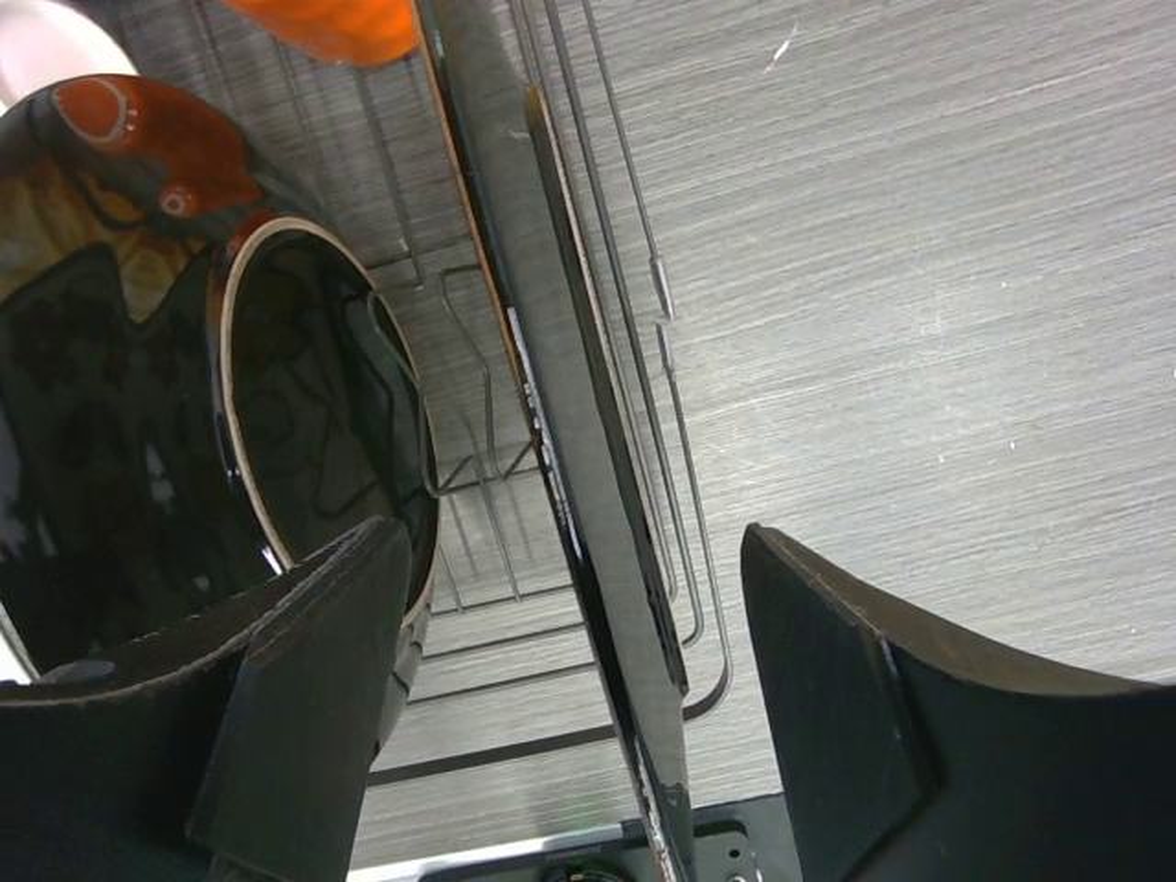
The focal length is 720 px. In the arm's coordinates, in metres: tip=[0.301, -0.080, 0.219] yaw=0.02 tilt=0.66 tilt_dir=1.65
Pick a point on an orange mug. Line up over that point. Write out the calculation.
Orange mug: at (361, 32)
Where the gripper would land: (573, 533)
Offset right in the image ≈ -0.084 m
Offset up in the image ≈ 0.141 m
Image right, in the arm's axes = (cos(yaw), sin(yaw)) = (cos(0.02), sin(0.02)) = (1.000, 0.020)
Image up, in the arm's axes = (-sin(yaw), cos(yaw)) = (-0.020, 1.000)
Move = offset right · image right + offset up · image up = -0.084 · (1.000, 0.020) + 0.141 · (-0.020, 1.000) = (-0.087, 0.139) m
Target = tip + move = (0.301, -0.080) + (-0.087, 0.139) = (0.214, 0.059) m
Distance to move = √((-0.087)² + 0.139²) = 0.164 m
Lined up already (within 0.02 m)? 0.164 ≥ 0.02, so no
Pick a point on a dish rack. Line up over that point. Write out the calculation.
Dish rack: at (508, 684)
Where the gripper would land: (573, 533)
Offset right in the image ≈ -0.048 m
Offset up in the image ≈ -0.162 m
Image right, in the arm's axes = (cos(yaw), sin(yaw)) = (cos(0.02), sin(0.02)) = (1.000, 0.020)
Image up, in the arm's axes = (-sin(yaw), cos(yaw)) = (-0.020, 1.000)
Move = offset right · image right + offset up · image up = -0.048 · (1.000, 0.020) + (-0.162) · (-0.020, 1.000) = (-0.045, -0.163) m
Target = tip + move = (0.301, -0.080) + (-0.045, -0.163) = (0.256, -0.243) m
Distance to move = √((-0.045)² + (-0.163)²) = 0.169 m
Lined up already (within 0.02 m)? 0.169 ≥ 0.02, so no
